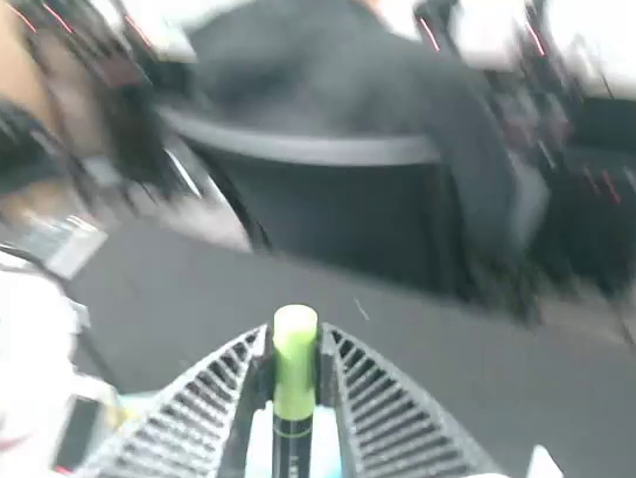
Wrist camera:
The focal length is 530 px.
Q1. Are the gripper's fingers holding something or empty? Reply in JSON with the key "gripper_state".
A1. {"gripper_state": "holding something"}

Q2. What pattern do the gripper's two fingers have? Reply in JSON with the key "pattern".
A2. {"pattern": "ribbed"}

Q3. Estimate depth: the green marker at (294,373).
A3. 12.8 centimeters

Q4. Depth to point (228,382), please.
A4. 10.8 centimeters

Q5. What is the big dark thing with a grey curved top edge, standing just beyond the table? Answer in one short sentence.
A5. It looks like the back of a chair.

